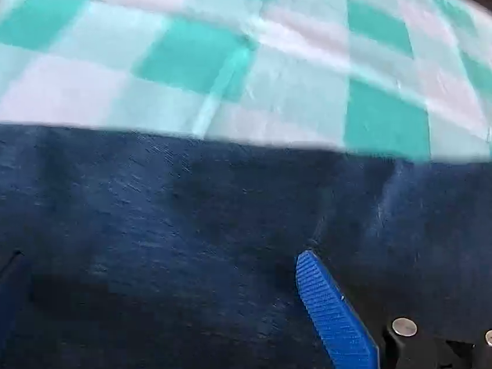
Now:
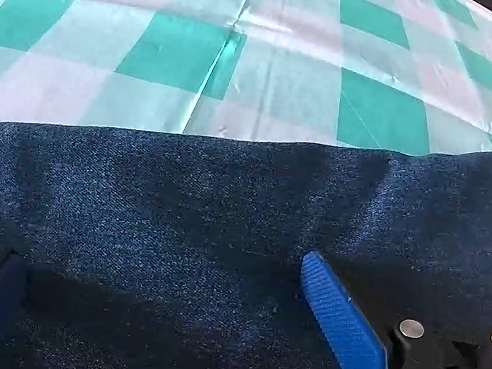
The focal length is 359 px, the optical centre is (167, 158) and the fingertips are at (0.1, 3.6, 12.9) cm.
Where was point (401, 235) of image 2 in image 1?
[404, 237]
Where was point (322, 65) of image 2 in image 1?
[331, 72]
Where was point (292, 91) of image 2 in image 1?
[303, 97]
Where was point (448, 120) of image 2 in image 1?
[449, 127]
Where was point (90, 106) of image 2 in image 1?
[111, 108]
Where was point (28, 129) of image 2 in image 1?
[52, 131]
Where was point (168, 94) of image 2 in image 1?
[185, 98]
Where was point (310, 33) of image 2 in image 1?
[318, 39]
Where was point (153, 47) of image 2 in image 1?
[168, 51]
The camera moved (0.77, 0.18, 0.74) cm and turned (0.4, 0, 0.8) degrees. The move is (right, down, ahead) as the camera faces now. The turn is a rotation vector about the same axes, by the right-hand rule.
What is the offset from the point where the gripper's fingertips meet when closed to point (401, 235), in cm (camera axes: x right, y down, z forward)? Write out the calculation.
Match in image 1: (404, 237)
Lens distortion: too large to triangulate
Estimated depth ≈ 11.3 cm
Right of the camera ≈ 8.9 cm
Down from the camera ≈ 2.9 cm
From the fingertips = (right, down, depth) - fingertips = (8.9, 2.9, 11.3) - (0.1, 3.6, 12.9) = (8.8, -0.7, -1.6) cm
Between the fingers? no
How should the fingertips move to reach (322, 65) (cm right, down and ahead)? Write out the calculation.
Match in image 1: (331, 72)
Lens distortion: too large to triangulate
Estimated depth ≈ 18.5 cm
Right of the camera ≈ 8.8 cm
Down from the camera ≈ -5.3 cm
From the fingertips = (right, down, depth) - fingertips = (8.8, -5.3, 18.5) - (0.1, 3.6, 12.9) = (8.7, -8.9, 5.6) cm
Between the fingers? no
